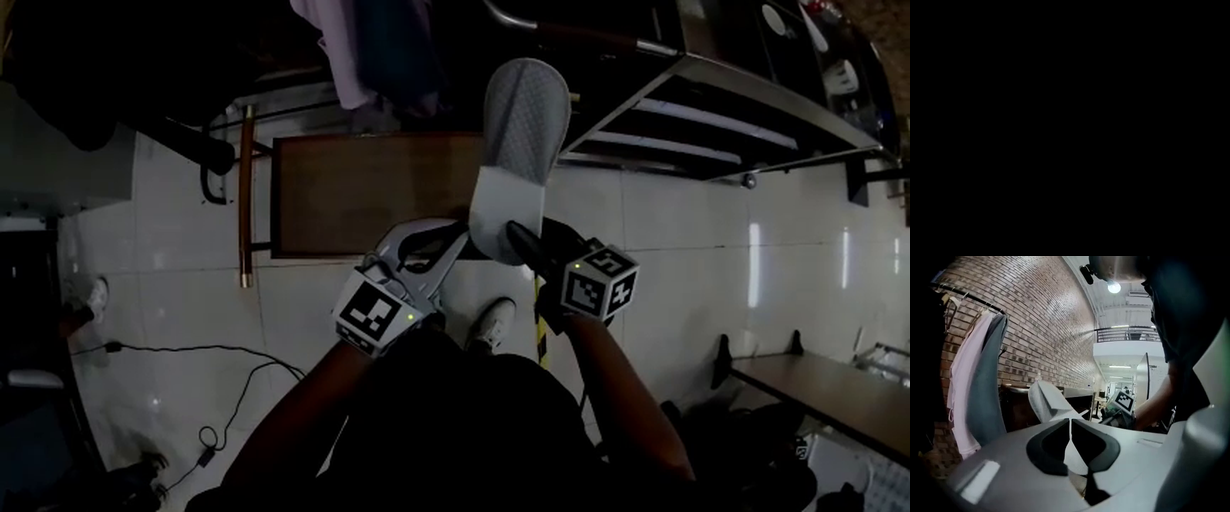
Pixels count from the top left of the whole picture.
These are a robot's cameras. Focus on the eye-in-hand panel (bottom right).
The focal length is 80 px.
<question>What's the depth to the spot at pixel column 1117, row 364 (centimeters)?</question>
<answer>Around 365.0 cm.</answer>
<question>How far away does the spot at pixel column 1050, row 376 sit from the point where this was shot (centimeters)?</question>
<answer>Looks like 105.0 cm.</answer>
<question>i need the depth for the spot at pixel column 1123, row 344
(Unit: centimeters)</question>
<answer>Close to 241.3 cm.</answer>
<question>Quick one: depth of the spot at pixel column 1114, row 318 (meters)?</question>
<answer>About 3.229 m.</answer>
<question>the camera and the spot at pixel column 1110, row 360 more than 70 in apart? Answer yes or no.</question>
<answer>Yes</answer>
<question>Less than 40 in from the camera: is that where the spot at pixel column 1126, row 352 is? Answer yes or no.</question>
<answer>No</answer>
